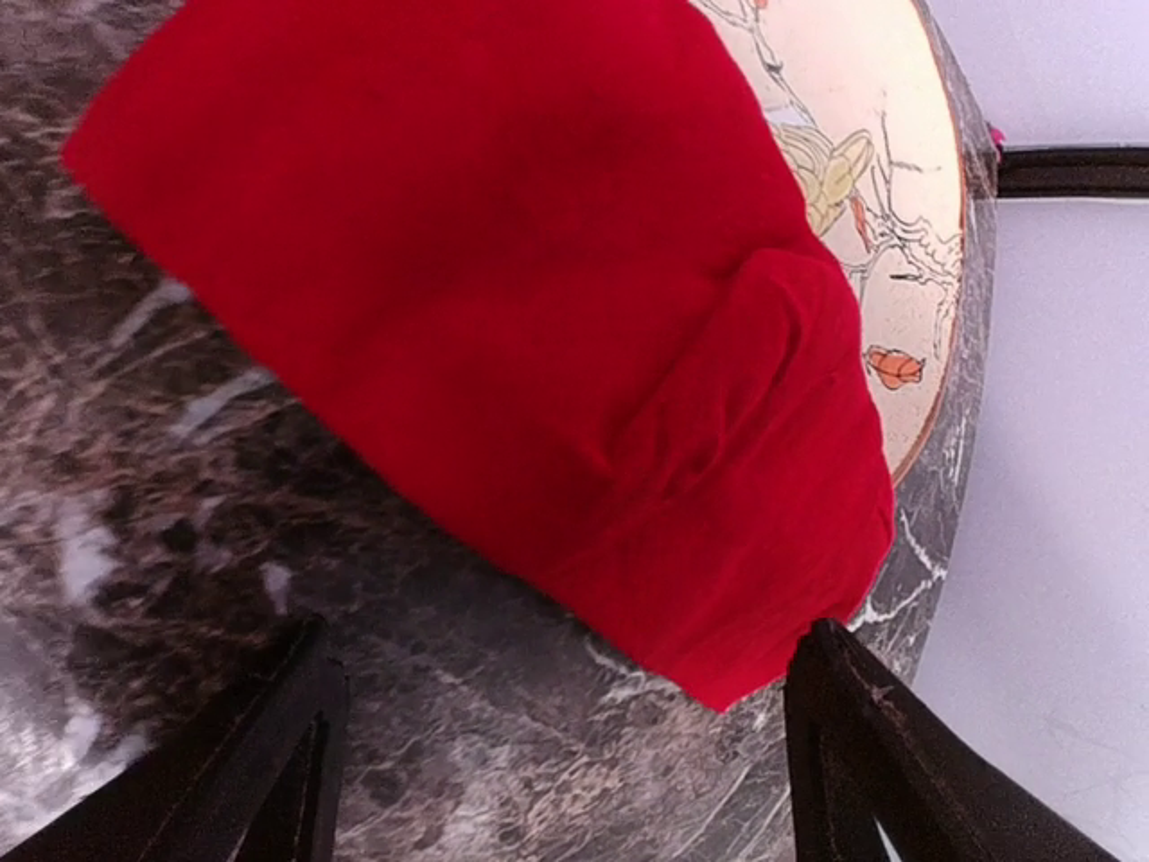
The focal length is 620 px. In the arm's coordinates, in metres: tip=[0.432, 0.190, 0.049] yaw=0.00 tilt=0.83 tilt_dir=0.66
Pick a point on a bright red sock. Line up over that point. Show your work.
Bright red sock: at (505, 306)
Going straight down, the gripper lands at: (442, 580)
Gap right in the image ≈ -0.008 m, ignoring height (the point only appears right of the landing spot because of the viewpoint)
Gap up in the image ≈ 0.046 m
Image right, in the arm's axes = (cos(yaw), sin(yaw)) = (cos(0.00), sin(0.00)) = (1.000, 0.000)
Image up, in the arm's axes = (-sin(yaw), cos(yaw)) = (0.000, 1.000)
Move = gap right × image right + gap up × image up = -0.008 × (1.000, 0.000) + 0.046 × (0.000, 1.000) = (-0.008, 0.046) m
Target = tip + move = (0.432, 0.190) + (-0.008, 0.046) = (0.424, 0.236) m
Length of the move = √((-0.008)² + 0.046²) = 0.047 m
Already lined up (within 0.02 m)? 0.047 ≥ 0.02, so no
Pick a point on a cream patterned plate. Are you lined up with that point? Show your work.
Cream patterned plate: at (871, 162)
Going straight down, the gripper lands at: (442, 580)
Gap right in the image ≈ 0.144 m
Gap up in the image ≈ 0.104 m
Image right, in the arm's axes = (cos(yaw), sin(yaw)) = (cos(0.00), sin(0.00)) = (1.000, 0.000)
Image up, in the arm's axes = (-sin(yaw), cos(yaw)) = (0.000, 1.000)
Move = gap right × image right + gap up × image up = 0.144 × (1.000, 0.000) + 0.104 × (0.000, 1.000) = (0.144, 0.104) m
Target = tip + move = (0.432, 0.190) + (0.144, 0.104) = (0.576, 0.294) m
Length of the move = √(0.144² + 0.104²) = 0.178 m
Lined up (within 0.02 m)? 0.178 ≥ 0.02, so no
